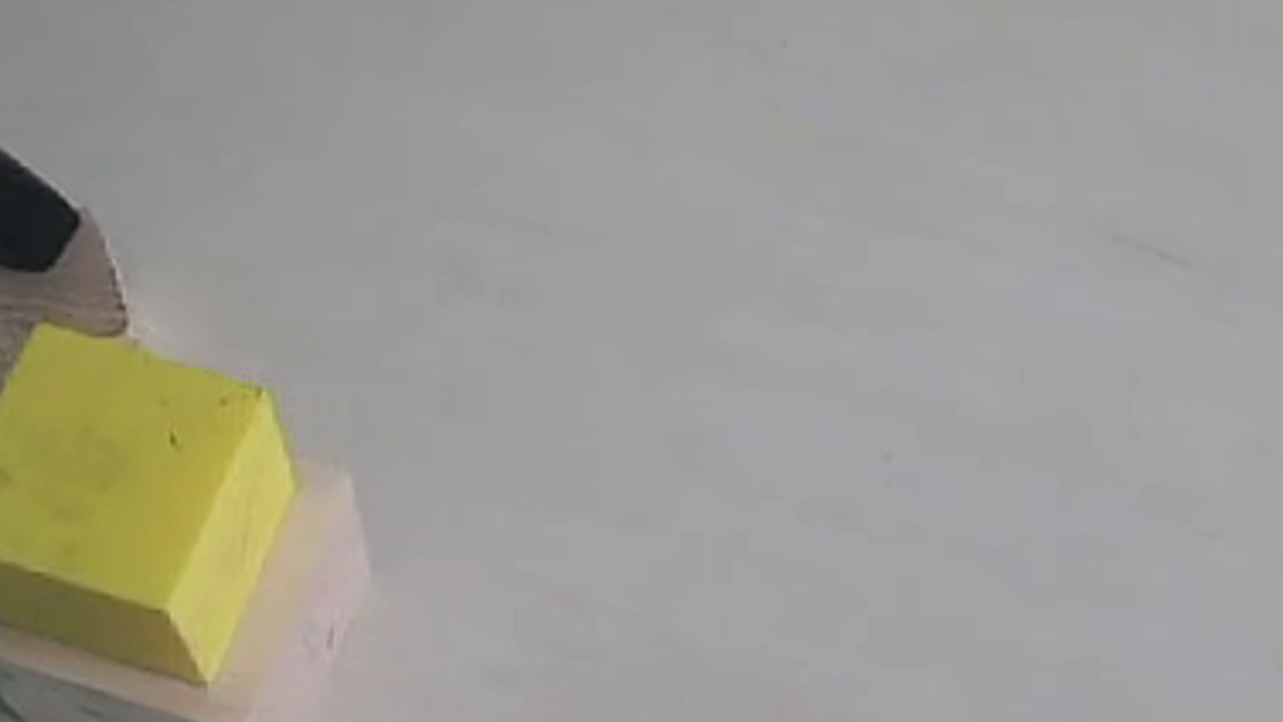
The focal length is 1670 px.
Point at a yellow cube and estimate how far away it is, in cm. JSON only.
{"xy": [114, 509], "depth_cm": 39.5}
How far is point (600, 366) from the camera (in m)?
0.574
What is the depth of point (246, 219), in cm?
59.7
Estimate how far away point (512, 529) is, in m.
0.546
